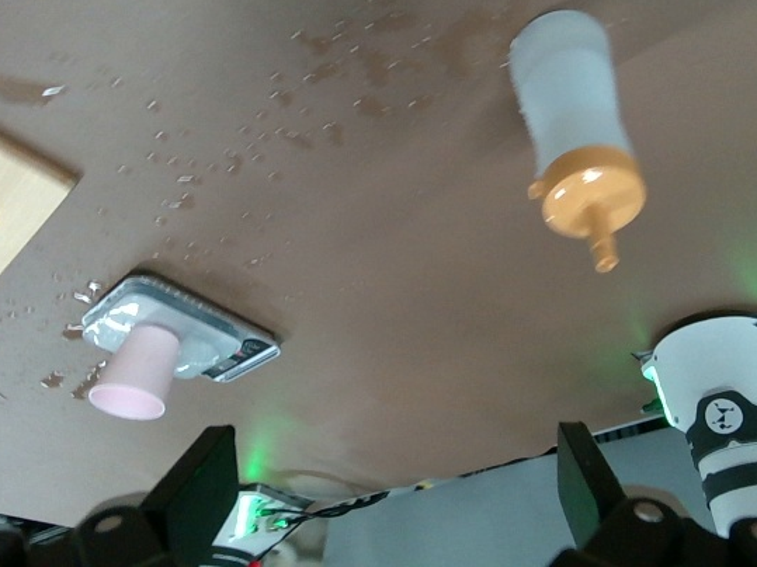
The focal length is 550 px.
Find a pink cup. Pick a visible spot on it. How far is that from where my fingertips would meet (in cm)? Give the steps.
Where the fingertips would meet: at (398, 430), depth ≈ 16.4 cm
Pink cup: at (129, 390), depth ≈ 55.6 cm
Ahead = object depth − fingertip depth = 55.6 − 16.4 = 39.2 cm
Right of the fingertips ≈ -30.3 cm
Down from the fingertips ≈ 10.4 cm
Total distance = √(ahead² + right² + down²) = √(39.2² + (-30.3)² + 10.4²) = 50.6 cm
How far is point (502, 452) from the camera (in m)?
0.994
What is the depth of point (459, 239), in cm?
55.5
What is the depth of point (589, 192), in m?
0.277
